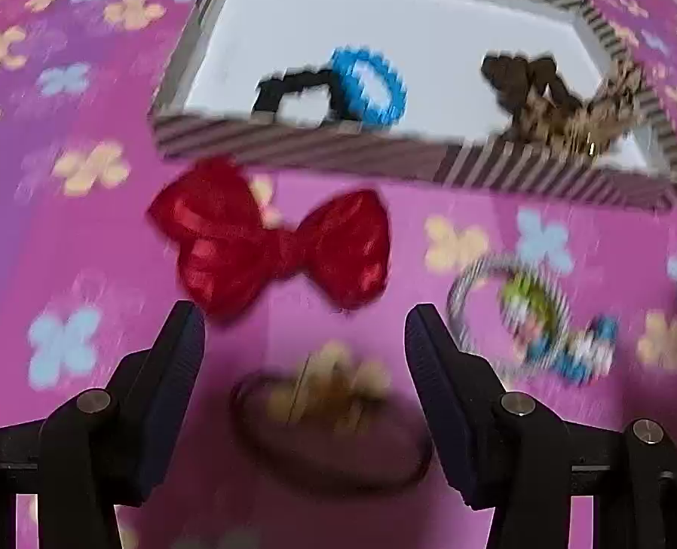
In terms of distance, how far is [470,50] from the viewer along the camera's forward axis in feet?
1.007

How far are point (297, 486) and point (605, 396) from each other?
14.9 cm

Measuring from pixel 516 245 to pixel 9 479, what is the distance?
0.232m

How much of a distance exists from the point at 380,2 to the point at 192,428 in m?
0.329

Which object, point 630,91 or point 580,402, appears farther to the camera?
point 630,91

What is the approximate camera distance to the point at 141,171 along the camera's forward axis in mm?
224

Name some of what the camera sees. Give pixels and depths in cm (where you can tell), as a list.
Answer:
- brown hair tie [332,424]
- striped box [384,160]: 22.2 cm

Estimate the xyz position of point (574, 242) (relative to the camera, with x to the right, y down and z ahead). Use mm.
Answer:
(133, -14, 238)

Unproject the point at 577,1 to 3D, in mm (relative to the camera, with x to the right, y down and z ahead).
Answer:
(230, -240, 334)

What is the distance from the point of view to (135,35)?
0.912 feet

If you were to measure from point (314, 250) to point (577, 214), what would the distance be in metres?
0.163

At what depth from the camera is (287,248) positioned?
190mm

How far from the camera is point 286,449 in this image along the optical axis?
0.172 metres

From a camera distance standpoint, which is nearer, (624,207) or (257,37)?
(624,207)

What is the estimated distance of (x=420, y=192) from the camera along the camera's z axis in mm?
239

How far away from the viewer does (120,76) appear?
257mm

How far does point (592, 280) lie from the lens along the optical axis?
0.227m

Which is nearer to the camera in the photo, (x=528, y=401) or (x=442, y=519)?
(x=528, y=401)
